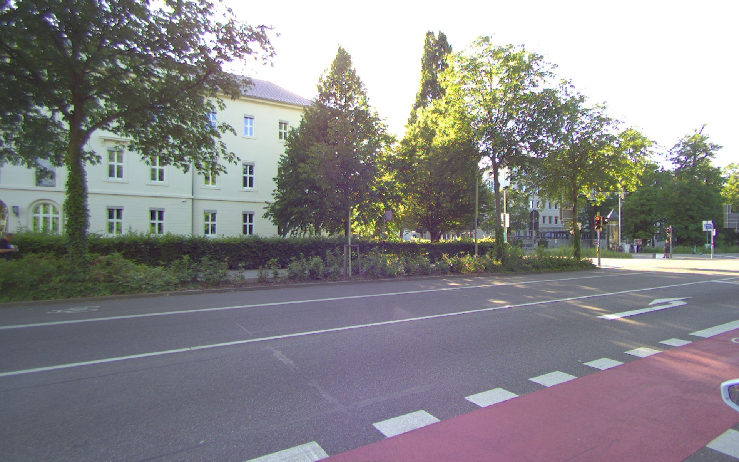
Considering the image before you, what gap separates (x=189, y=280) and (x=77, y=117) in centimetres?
544

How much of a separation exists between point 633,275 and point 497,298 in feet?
30.1

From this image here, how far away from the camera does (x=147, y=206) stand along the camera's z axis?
93.6 feet

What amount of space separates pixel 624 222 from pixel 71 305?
63832mm

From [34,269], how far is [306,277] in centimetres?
747

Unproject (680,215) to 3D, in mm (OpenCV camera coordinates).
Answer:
(43333, -2466, 53274)

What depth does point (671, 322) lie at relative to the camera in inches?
264

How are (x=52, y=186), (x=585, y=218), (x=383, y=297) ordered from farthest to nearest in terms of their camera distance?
(x=585, y=218)
(x=52, y=186)
(x=383, y=297)

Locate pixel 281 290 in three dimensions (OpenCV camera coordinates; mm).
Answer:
(-2670, 1587, 11099)

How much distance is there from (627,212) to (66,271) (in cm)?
6442

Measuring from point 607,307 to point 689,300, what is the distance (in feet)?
8.61

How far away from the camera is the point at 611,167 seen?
19.7 m

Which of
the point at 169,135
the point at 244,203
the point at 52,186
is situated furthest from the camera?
the point at 244,203

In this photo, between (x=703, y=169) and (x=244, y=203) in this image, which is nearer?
(x=244, y=203)

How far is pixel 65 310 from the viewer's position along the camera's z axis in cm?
801

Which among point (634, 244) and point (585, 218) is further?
point (585, 218)

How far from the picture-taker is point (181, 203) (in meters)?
29.7

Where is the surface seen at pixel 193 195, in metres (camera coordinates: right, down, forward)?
(-14.39, -2.98, 30.42)

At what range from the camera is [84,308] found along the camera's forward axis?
819 cm

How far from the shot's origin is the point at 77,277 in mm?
10204

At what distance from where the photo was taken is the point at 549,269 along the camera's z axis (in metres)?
19.3

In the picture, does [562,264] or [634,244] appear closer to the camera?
[562,264]

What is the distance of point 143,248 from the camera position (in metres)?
15.7
